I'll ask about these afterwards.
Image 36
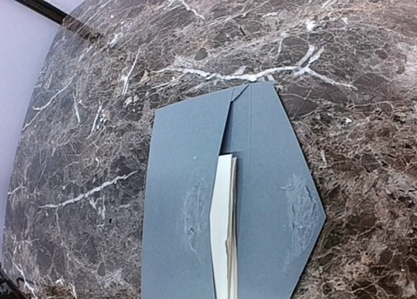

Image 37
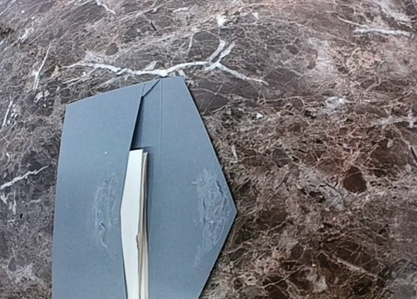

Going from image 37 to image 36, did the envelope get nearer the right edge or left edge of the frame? Right edge.
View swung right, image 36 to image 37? Yes.
